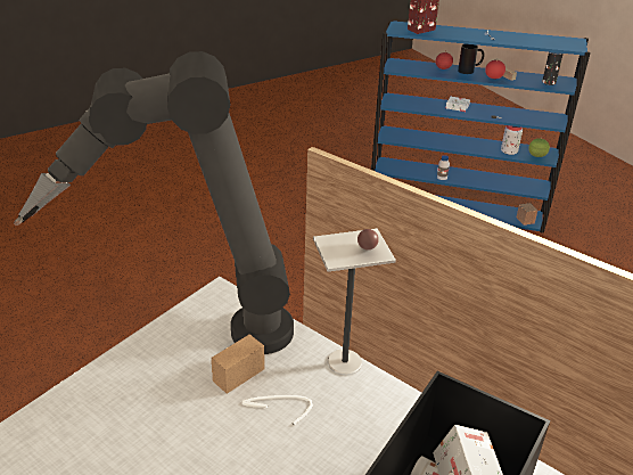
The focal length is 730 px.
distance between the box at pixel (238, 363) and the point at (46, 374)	4ft
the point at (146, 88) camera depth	4ft
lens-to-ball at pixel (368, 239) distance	4ft
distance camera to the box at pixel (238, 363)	5ft
